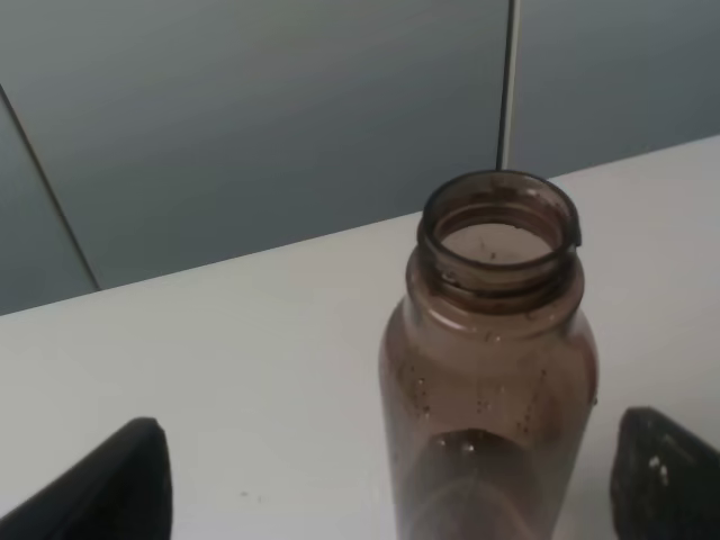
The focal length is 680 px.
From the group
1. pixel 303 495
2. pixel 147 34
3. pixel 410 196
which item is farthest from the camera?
pixel 410 196

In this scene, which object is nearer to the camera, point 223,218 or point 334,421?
point 334,421

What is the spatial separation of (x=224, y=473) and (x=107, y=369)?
0.345ft

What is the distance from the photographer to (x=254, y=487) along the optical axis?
34.0 centimetres

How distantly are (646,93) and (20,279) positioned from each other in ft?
1.932

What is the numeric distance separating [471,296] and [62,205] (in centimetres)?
48.9

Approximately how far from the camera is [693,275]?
420mm

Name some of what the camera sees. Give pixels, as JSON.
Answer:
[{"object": "bottle", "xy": [489, 360]}]

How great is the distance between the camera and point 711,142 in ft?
1.676

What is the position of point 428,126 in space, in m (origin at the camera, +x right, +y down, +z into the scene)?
(0.062, -0.125, 0.611)

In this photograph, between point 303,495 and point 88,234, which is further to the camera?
point 88,234

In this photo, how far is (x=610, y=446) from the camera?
34.3cm

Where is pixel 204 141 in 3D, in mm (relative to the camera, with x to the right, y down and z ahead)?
(-128, -104, 568)

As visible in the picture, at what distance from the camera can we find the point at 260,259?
45.9 centimetres

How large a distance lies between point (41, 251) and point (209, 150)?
6.78 inches

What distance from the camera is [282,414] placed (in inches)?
14.54

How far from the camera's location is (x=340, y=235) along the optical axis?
471 millimetres

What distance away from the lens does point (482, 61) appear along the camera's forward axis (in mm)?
579
